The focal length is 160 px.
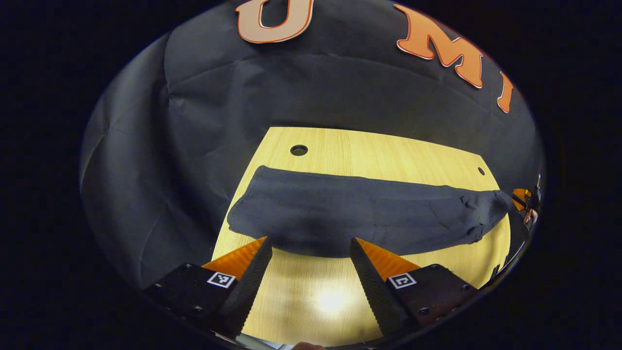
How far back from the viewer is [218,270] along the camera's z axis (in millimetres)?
75

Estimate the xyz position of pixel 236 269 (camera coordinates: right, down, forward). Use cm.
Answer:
(-5.1, 7.2, 8.2)

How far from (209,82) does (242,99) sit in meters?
0.153

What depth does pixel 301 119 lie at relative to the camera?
49.7cm

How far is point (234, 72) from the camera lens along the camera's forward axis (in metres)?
0.335

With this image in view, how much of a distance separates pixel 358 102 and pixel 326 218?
1.314 feet

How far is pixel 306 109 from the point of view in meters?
0.461

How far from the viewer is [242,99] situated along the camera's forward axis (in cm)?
41.7

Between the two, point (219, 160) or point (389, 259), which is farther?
point (219, 160)

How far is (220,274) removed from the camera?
2.54 inches

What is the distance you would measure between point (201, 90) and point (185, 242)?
70.8cm

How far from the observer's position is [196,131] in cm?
44.1

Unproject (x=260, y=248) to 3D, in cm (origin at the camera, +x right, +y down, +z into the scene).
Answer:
(-4.5, 7.0, 12.0)

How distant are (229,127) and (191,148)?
0.184 m

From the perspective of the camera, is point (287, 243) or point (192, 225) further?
point (192, 225)

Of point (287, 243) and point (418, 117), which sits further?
point (418, 117)

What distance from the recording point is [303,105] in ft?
1.466

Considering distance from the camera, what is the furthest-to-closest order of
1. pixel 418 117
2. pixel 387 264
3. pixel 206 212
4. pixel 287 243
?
1. pixel 206 212
2. pixel 418 117
3. pixel 287 243
4. pixel 387 264

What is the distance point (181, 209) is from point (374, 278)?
72.8cm

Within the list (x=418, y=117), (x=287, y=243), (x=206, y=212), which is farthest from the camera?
(x=206, y=212)

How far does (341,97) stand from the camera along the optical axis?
0.415 m

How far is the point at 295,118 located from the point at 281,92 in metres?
0.118

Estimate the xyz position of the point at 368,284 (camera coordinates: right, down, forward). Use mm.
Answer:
(41, 85, 80)
